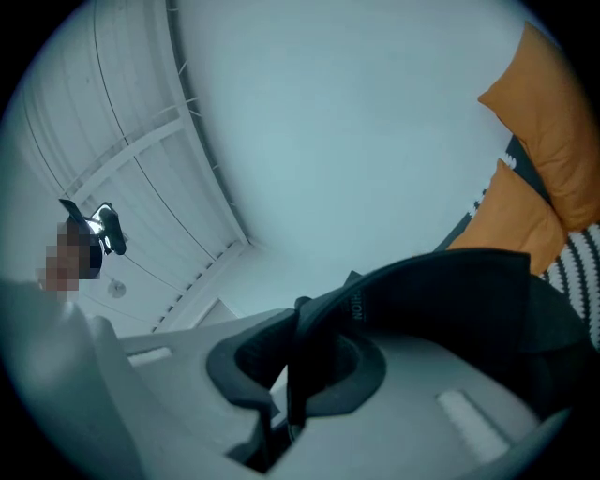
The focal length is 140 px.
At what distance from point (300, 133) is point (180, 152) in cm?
139.5

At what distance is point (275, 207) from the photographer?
4.569 feet

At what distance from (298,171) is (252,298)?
1.83m

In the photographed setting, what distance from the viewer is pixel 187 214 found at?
1495 millimetres

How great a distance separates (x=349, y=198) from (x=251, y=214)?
1.36m

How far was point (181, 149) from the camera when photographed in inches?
43.37

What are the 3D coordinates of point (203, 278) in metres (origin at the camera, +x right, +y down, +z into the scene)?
(-1.610, 0.661, 2.037)

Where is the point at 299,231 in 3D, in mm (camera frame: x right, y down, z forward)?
(-16, -81, 1431)

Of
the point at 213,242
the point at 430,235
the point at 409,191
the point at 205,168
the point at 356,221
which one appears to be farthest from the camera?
the point at 213,242

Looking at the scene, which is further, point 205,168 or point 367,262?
point 205,168

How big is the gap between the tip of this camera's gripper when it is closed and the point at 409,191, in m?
0.78

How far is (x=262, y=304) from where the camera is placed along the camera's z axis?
1888 millimetres

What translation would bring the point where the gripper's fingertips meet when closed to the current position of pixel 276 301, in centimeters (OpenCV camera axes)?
(-34.6, 82.8, 178.4)

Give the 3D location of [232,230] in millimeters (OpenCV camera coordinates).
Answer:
(-1174, -151, 2267)

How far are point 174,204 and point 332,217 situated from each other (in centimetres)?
175.1

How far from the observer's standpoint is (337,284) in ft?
5.72

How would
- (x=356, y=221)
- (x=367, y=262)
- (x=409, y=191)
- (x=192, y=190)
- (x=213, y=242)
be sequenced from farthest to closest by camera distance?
(x=213, y=242) → (x=192, y=190) → (x=367, y=262) → (x=356, y=221) → (x=409, y=191)

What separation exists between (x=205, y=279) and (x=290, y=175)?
7.043 ft

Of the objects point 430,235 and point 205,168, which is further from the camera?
point 205,168

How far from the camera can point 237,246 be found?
7.861 ft

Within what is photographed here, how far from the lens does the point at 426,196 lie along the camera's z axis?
540mm

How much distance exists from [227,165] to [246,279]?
1643 mm

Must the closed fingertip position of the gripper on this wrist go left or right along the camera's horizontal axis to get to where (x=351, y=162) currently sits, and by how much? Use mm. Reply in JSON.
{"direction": "right", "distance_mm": 272}

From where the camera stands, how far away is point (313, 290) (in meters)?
1.90

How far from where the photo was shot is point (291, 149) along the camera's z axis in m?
0.82

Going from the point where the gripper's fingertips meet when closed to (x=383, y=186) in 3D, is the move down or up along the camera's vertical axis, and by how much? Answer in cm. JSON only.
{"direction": "up", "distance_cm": 33.0}

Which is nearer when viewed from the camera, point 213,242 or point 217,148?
point 217,148
